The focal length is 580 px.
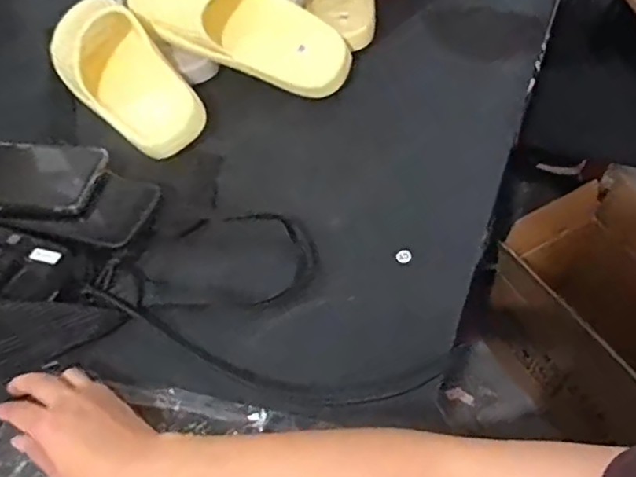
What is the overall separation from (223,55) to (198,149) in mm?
118

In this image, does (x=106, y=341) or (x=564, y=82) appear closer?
(x=106, y=341)

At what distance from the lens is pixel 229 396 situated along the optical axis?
46.8 cm

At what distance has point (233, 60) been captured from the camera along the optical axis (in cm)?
68.2

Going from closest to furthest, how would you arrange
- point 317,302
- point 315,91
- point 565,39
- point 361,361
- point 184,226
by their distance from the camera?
point 361,361 < point 317,302 < point 184,226 < point 315,91 < point 565,39

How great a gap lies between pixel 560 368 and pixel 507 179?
0.570 metres

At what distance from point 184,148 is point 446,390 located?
0.863 m

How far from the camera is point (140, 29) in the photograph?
0.682m

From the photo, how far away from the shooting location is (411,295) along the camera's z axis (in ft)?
1.656

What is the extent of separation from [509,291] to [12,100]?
83.7 centimetres

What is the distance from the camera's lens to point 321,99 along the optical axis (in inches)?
26.23

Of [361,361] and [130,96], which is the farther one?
[130,96]

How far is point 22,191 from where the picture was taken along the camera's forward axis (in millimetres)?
610

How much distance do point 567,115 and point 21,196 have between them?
1.019 meters

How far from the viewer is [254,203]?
59.6 cm

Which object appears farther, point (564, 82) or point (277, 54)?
point (564, 82)

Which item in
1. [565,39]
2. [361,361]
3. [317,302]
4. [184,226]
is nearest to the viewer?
[361,361]

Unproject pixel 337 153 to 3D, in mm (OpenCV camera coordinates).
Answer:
(23, -90, 635)

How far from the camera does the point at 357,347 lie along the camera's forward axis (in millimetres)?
480

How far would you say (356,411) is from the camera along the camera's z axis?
45.0 cm

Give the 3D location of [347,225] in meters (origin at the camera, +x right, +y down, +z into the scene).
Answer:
(0.031, -0.012, 0.575)

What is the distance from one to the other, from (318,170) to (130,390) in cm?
28.2

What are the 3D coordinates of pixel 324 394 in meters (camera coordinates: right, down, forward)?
(0.006, 0.125, 0.458)
